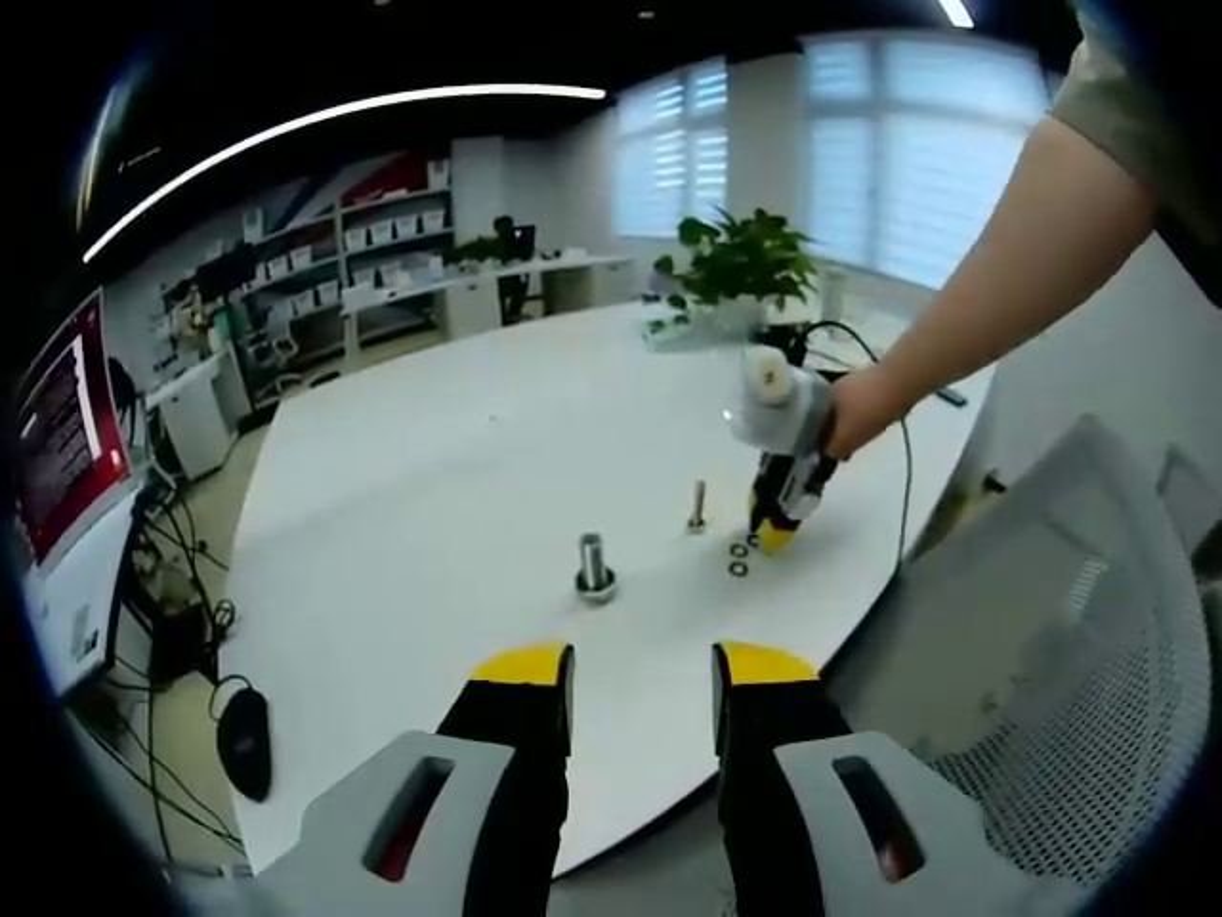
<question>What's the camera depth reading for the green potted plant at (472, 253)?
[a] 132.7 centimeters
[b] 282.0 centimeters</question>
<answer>b</answer>
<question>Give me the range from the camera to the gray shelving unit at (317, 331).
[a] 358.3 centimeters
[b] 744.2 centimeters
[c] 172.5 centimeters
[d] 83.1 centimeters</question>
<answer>a</answer>
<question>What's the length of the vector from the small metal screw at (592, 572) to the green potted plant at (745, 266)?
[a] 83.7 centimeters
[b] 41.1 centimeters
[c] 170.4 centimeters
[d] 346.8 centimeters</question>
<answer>a</answer>
